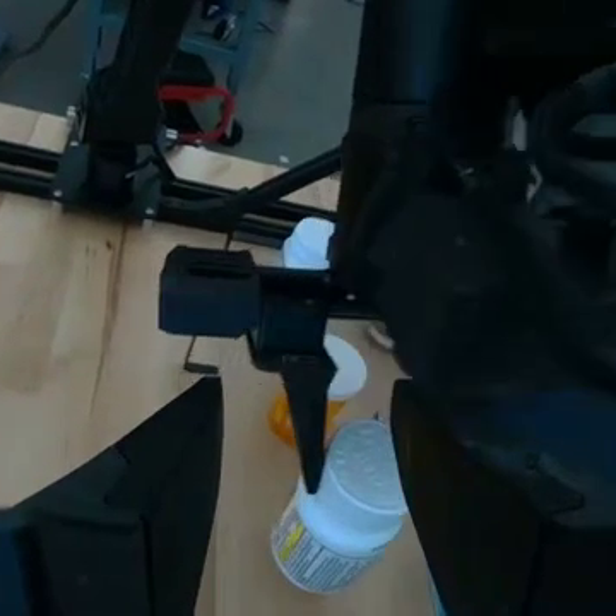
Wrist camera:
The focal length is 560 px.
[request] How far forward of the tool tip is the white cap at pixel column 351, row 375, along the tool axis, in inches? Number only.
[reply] 7.6
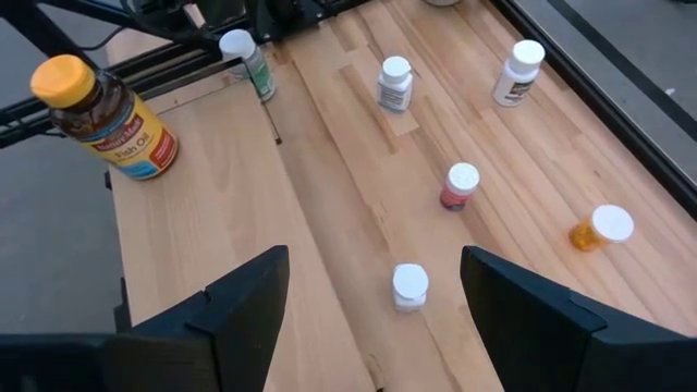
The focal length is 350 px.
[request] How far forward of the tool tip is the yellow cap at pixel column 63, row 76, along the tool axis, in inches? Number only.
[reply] 8.5
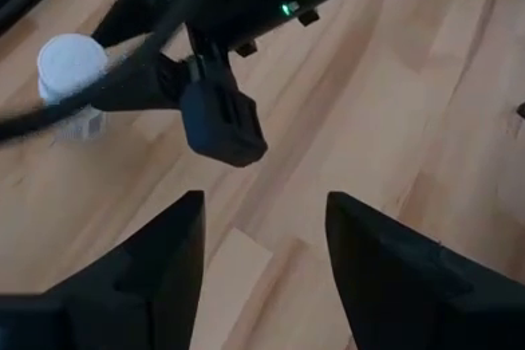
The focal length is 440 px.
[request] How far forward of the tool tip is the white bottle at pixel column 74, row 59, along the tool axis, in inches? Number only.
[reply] 7.2
